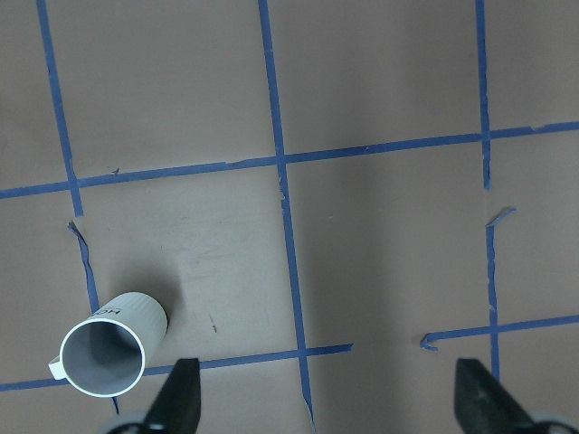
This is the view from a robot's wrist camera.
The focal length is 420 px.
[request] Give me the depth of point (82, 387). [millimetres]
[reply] Its depth is about 410 mm.
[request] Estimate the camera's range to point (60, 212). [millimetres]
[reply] I'd estimate 480 mm.
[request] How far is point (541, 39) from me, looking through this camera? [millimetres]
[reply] Close to 471 mm.
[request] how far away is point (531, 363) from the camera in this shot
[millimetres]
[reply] Roughly 526 mm.
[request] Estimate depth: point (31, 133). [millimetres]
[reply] Roughly 466 mm.
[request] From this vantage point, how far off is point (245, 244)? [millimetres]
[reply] Maybe 493 mm.
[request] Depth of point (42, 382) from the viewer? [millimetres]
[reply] 511 mm or so.
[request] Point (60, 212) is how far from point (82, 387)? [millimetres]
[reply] Somewhere around 197 mm.
